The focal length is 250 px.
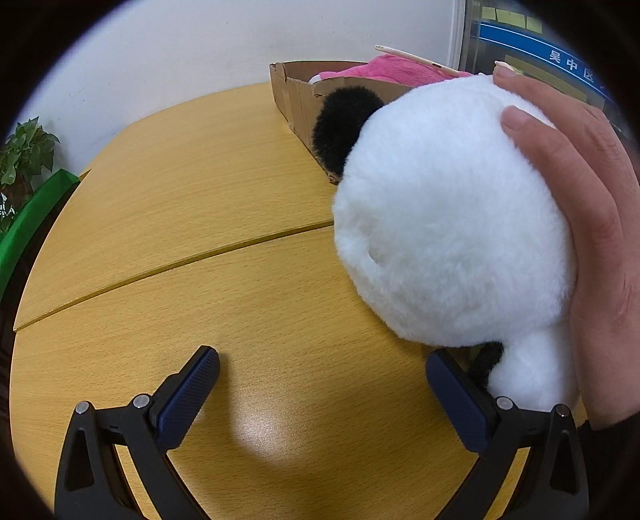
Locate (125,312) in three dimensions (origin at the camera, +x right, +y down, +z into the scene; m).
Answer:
(-0.140, 0.026, 0.135)

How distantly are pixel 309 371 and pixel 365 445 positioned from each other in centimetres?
4.8

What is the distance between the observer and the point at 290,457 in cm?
9.3

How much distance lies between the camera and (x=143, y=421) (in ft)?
0.17

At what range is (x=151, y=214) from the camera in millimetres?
196

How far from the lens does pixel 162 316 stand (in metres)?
0.14

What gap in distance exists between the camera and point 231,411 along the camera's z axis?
4.15 inches

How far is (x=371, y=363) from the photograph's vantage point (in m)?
0.12

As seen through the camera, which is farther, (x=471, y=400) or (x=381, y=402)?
(x=381, y=402)

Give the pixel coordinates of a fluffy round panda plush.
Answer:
(448, 216)

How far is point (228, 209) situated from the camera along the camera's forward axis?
0.19 m

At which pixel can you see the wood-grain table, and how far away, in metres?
(180,208), 0.198 metres

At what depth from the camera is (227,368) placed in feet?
0.39

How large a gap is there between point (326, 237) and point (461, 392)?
0.432 feet

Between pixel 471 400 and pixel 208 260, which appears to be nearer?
pixel 471 400

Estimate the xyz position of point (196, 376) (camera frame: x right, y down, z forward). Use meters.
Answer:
(-0.051, 0.041, 0.087)

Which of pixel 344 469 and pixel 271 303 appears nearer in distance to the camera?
pixel 344 469

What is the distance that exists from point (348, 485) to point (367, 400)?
0.05m

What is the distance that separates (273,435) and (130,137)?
2.278 ft
